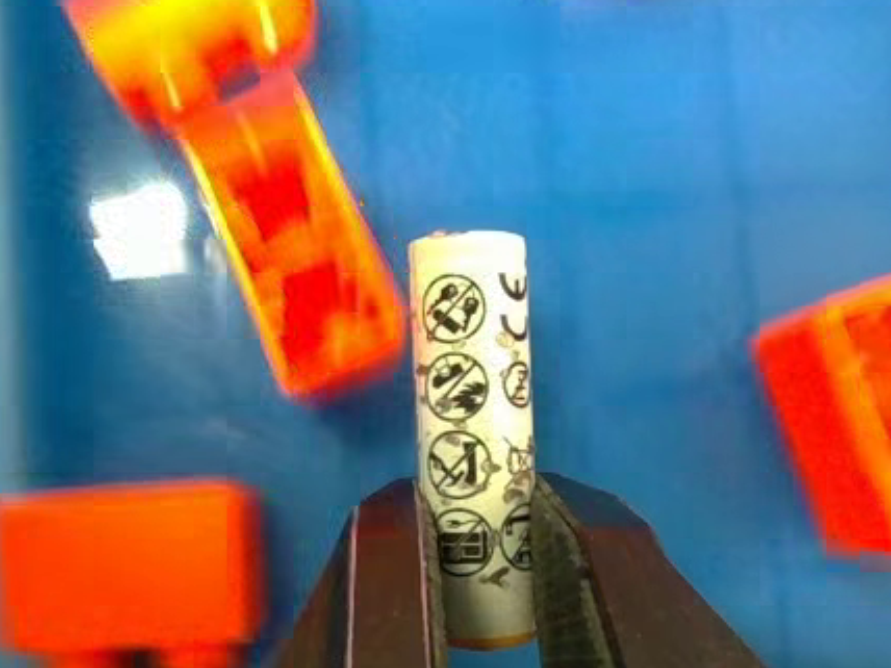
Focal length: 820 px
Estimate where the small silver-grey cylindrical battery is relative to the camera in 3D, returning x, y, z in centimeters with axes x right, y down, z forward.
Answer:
[1.4, -1.9, 9.6]
